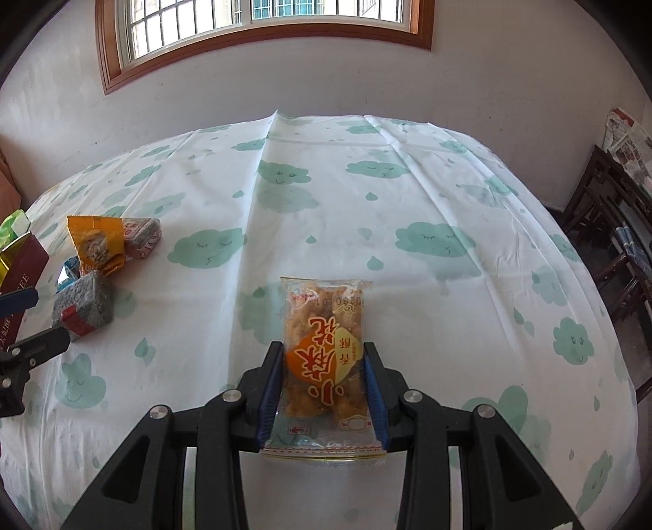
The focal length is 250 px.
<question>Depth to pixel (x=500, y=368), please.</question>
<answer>It's 11.9 cm away.</answer>
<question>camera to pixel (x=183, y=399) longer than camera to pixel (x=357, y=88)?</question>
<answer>No.</answer>
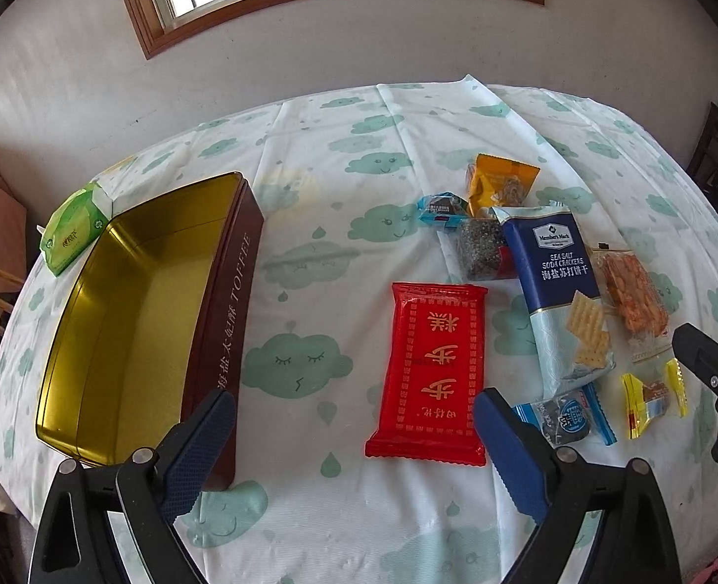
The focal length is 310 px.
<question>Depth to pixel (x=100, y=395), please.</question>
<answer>It's 17.9 cm away.</answer>
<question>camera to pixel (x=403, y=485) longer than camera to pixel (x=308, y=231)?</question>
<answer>No.</answer>
